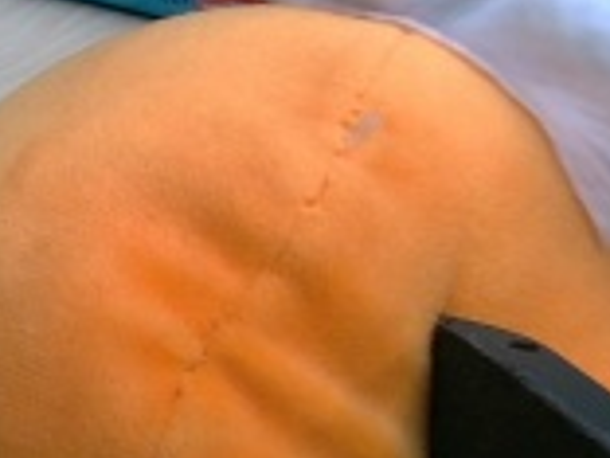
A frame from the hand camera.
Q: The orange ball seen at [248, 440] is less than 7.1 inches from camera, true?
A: yes
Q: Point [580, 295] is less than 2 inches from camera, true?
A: no
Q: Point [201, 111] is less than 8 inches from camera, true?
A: yes
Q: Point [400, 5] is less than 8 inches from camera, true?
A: yes
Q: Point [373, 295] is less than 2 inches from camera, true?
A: no
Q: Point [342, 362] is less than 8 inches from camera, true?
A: yes
